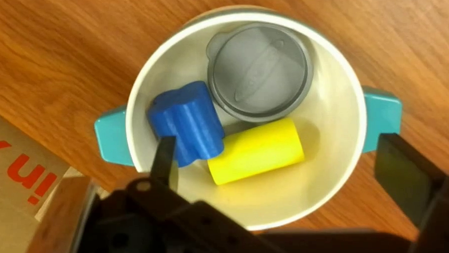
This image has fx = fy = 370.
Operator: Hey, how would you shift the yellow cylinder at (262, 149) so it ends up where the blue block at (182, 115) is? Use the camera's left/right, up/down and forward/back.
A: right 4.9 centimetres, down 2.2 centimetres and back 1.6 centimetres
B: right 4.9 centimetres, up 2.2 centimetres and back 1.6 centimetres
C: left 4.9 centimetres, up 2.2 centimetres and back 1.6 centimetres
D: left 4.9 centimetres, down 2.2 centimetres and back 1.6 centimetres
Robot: C
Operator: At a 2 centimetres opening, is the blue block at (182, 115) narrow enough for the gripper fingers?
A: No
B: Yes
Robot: A
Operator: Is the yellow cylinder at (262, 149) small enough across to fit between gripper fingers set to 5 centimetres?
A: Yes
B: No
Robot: A
